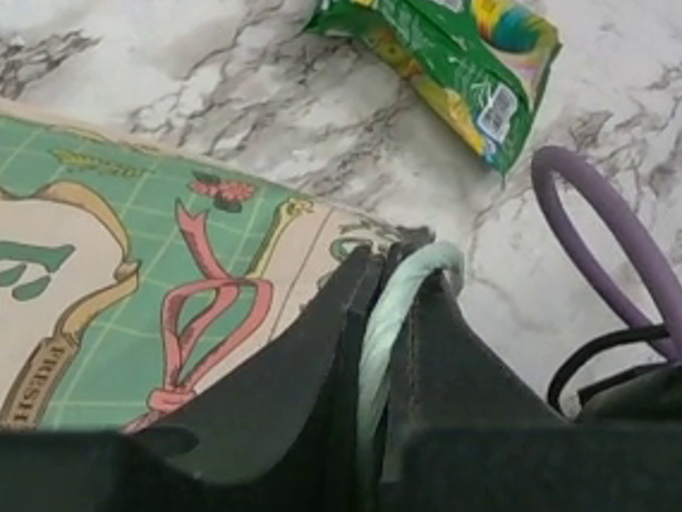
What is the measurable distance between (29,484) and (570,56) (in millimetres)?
578

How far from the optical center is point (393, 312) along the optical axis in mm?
112

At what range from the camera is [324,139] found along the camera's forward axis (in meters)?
0.493

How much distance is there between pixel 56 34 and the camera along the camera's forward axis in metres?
0.463

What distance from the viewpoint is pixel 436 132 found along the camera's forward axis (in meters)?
0.518

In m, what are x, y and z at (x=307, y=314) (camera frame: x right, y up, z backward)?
(-0.004, -0.007, -0.113)

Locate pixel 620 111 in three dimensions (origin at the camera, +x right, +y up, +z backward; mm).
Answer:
(176, 91, -572)

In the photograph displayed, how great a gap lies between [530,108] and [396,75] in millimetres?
79

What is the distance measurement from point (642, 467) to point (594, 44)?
0.591m

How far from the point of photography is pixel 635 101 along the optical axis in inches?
22.78

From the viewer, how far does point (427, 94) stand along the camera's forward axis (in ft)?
1.607

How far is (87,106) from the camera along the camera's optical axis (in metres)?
0.457

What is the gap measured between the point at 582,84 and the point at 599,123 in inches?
1.06

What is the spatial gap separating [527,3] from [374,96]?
139 millimetres

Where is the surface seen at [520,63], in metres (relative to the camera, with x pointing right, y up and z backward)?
(0.105, 0.112, -0.534)

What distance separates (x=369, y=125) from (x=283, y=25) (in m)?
0.073

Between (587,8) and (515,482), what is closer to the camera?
(515,482)

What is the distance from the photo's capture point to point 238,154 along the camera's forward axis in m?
0.474

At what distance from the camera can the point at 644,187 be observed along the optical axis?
556 mm
